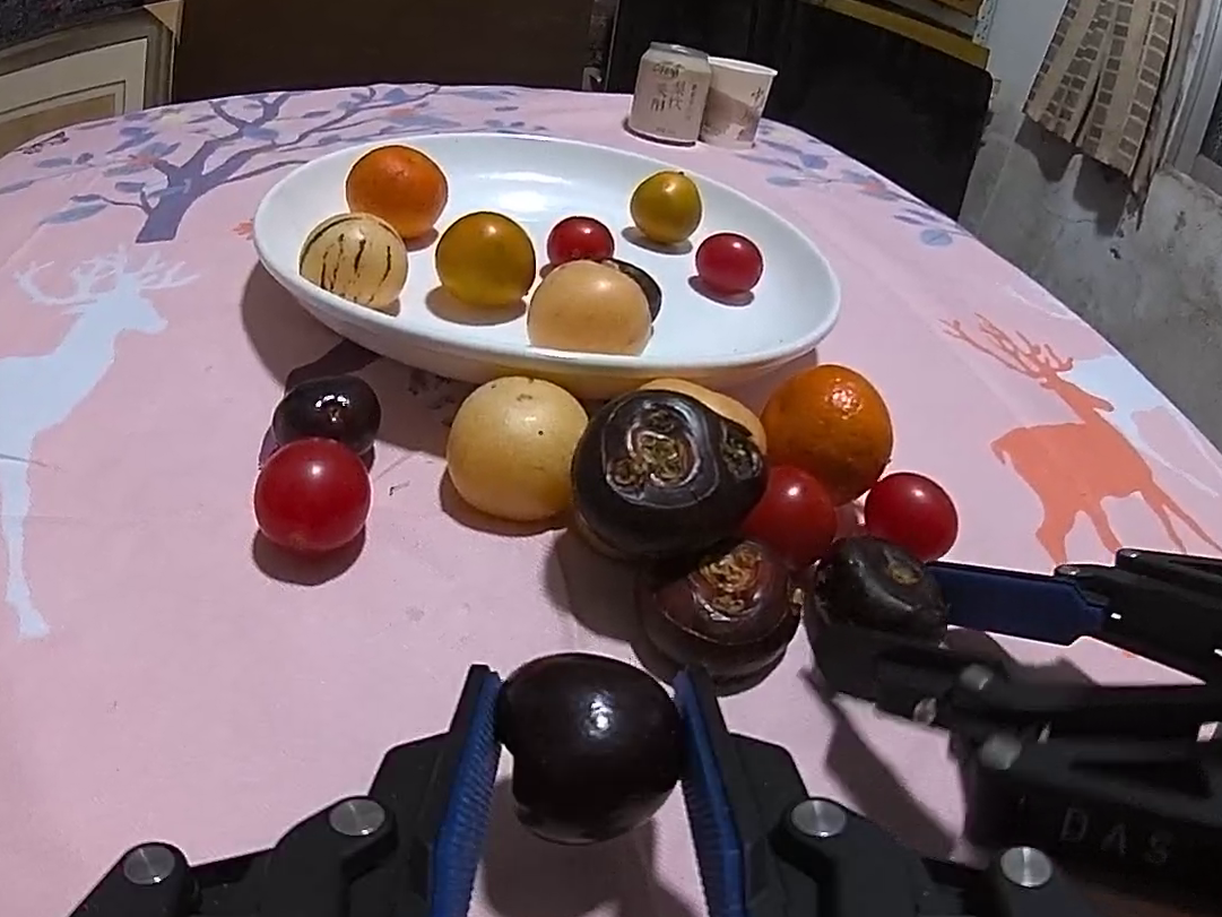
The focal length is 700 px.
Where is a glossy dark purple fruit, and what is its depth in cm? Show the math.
Location: (591, 733)
Edge pixels: (513, 764), (678, 721)
Size in the image = √((678 - 513)² + (764 - 721)²) = 171 px
Actual size ≈ 2.7 cm
Depth = focal length · actual size / size in the image = 700 · 2.7 / 171 = 11.1 cm
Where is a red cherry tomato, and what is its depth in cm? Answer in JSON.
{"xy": [314, 483], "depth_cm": 16.2}
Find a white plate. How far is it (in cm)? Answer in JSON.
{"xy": [528, 176], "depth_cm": 37.0}
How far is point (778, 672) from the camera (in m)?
0.172
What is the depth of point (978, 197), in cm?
153.1
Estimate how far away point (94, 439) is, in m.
0.189
